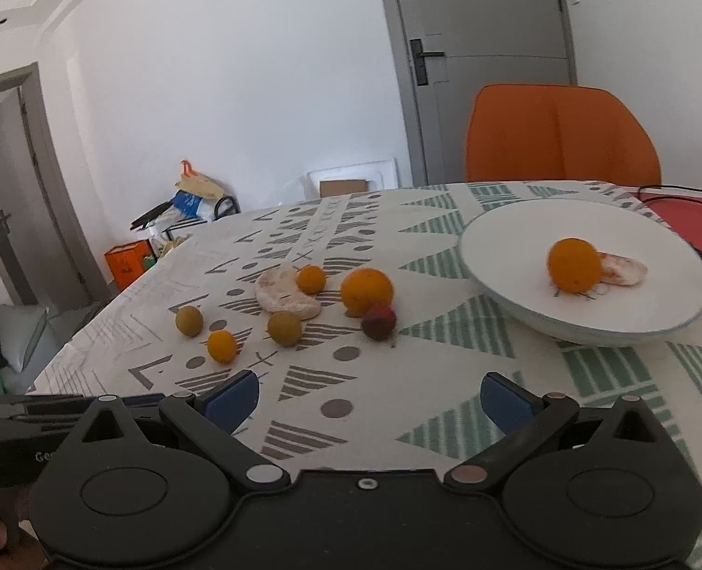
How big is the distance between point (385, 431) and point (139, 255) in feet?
7.860

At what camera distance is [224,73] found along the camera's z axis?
1.510 meters

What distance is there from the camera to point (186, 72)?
152.1 centimetres

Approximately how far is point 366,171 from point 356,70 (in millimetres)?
515

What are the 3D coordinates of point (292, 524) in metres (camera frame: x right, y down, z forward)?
(-0.010, 0.037, 0.044)

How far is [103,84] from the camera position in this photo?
1.588m

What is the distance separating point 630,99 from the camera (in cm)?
79.9

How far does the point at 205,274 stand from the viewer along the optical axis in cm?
39.3

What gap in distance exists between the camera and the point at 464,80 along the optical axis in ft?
4.379

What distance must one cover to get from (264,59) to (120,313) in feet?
5.265

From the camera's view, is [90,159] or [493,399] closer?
[493,399]

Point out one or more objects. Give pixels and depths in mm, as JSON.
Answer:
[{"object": "bowl", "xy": [507, 244], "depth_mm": 272}, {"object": "loose fruits", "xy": [366, 291], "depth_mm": 244}]

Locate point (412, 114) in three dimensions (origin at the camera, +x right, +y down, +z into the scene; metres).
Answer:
(0.279, -0.797, 1.472)

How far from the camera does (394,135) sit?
155.3cm

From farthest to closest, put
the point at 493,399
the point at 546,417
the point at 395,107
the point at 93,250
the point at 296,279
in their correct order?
the point at 93,250, the point at 395,107, the point at 296,279, the point at 493,399, the point at 546,417

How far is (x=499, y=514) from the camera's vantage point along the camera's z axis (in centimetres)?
4.3

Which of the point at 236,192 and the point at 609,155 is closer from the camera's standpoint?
the point at 609,155

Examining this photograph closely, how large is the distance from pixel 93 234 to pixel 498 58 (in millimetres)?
2849
